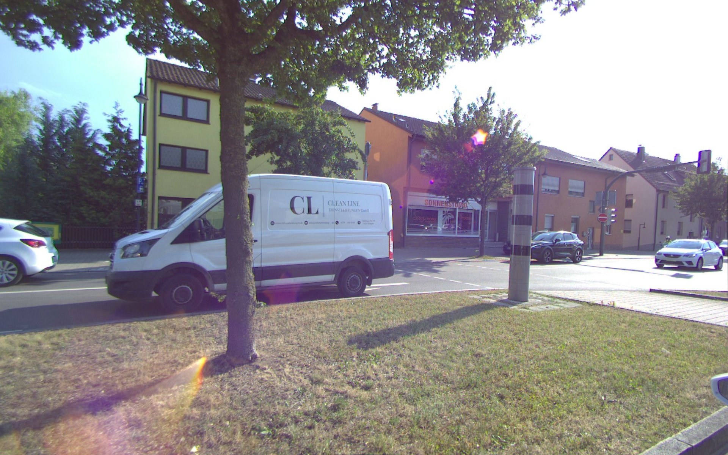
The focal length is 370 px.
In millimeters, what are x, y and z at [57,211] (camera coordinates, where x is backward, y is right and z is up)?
(-14786, -12234, 729)

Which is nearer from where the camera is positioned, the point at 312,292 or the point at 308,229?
the point at 308,229

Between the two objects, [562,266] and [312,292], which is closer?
[312,292]

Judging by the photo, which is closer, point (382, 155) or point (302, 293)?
point (302, 293)

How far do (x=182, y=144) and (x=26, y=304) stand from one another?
11835mm

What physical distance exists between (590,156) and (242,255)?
43132 mm

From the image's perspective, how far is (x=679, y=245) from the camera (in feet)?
60.9

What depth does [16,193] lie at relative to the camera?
1452 centimetres

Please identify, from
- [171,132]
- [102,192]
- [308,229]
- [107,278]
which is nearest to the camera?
[308,229]

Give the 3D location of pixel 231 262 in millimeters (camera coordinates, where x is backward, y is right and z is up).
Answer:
(-3393, -1228, -278)

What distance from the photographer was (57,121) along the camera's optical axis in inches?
737

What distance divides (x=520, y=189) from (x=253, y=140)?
9191mm

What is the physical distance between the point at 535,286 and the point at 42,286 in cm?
1151

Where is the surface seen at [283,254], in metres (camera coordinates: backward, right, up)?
(-6.97, -1.56, -0.44)

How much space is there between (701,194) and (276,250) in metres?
42.1

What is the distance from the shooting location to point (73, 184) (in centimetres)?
1541

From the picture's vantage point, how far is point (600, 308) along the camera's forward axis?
680 centimetres

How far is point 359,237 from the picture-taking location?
790 centimetres

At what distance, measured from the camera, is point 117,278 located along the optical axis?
9.15 metres

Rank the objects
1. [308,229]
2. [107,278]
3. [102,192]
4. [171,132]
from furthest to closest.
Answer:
[171,132] → [102,192] → [107,278] → [308,229]

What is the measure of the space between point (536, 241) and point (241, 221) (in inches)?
719

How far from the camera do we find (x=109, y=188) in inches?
624

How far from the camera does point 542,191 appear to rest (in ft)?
99.2
